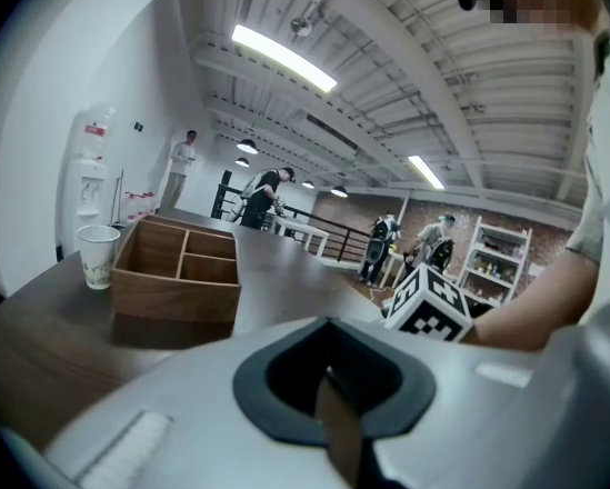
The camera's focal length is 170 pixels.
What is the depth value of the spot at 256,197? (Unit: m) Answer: 2.00
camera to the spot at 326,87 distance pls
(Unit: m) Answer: 1.37
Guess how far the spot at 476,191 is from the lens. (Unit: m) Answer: 2.31
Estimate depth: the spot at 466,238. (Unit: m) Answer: 2.69
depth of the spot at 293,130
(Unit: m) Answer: 3.85
